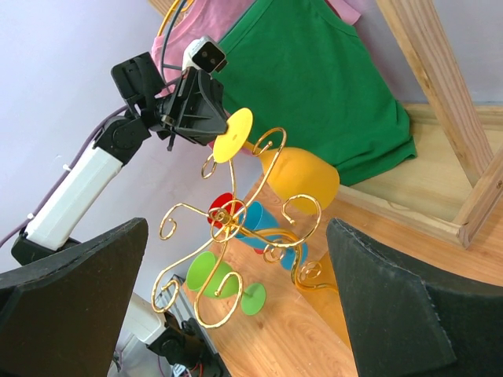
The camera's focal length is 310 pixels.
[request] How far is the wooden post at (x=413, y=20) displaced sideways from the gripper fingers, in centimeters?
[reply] My estimate is 17.3 cm to the right.
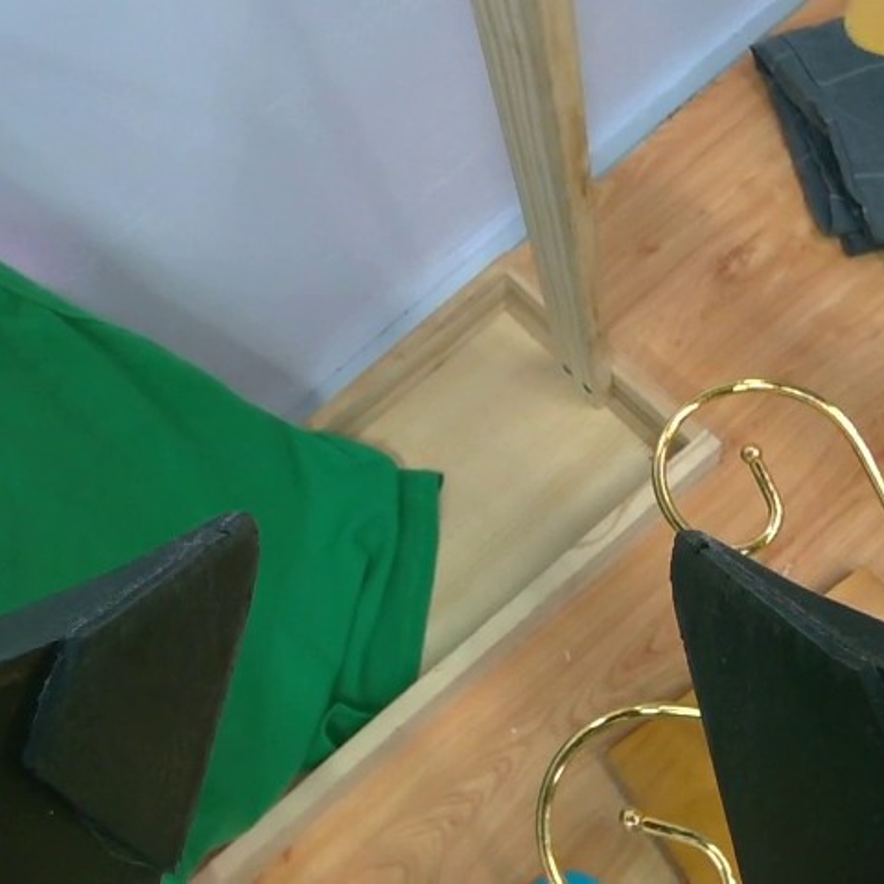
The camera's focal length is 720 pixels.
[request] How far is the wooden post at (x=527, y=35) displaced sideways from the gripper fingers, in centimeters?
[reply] My estimate is 2.1 cm to the right.
